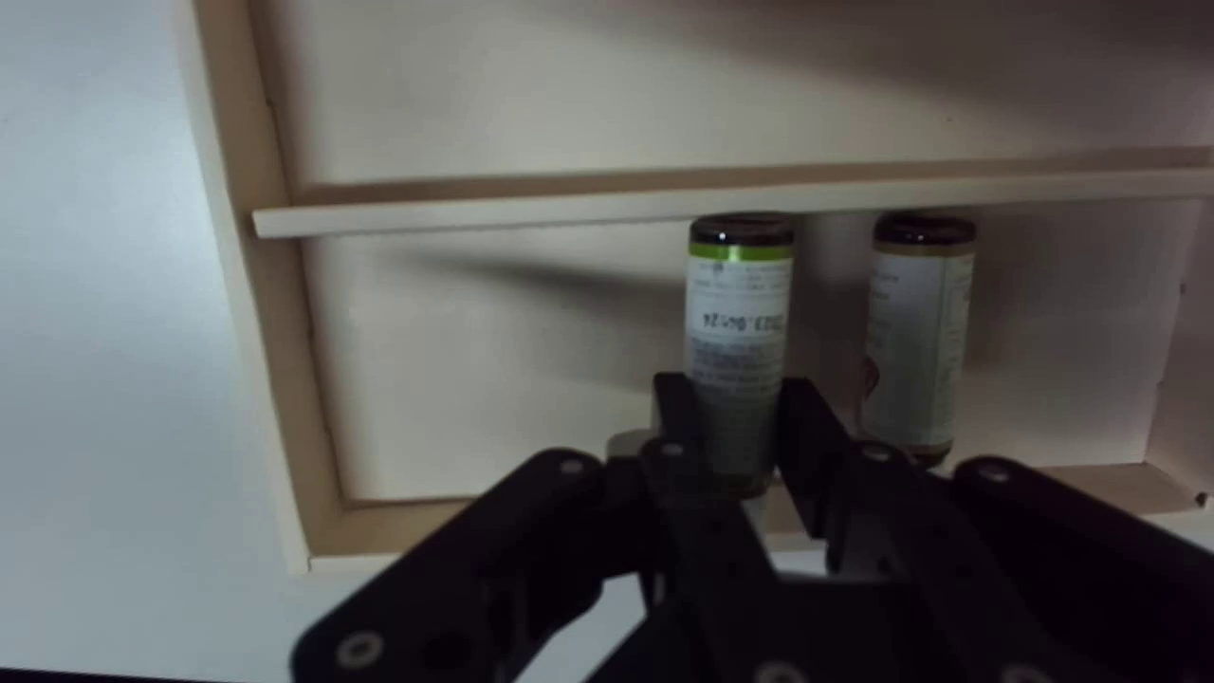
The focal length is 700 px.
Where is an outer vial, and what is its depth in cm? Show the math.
Position in the image: (740, 252)
Edges: (685, 348), (783, 358)
Size in pixels = √((783 - 685)² + (358 - 348)²) = 99 px
True size ≈ 2.1 cm
Distance from the camera = focal length × true size / size in pixels = 700 × 2.1 / 99 = 14.8 cm
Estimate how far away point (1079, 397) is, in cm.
20.2
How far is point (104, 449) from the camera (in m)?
0.196
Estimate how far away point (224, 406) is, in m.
0.195
